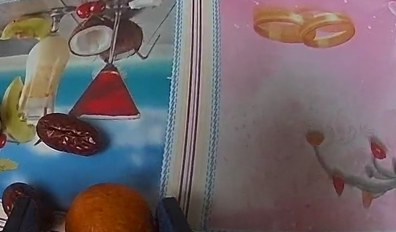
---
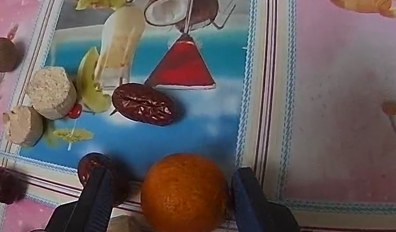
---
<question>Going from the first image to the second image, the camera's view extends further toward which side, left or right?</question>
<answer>Left.</answer>
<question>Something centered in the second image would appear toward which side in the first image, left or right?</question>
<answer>Left.</answer>
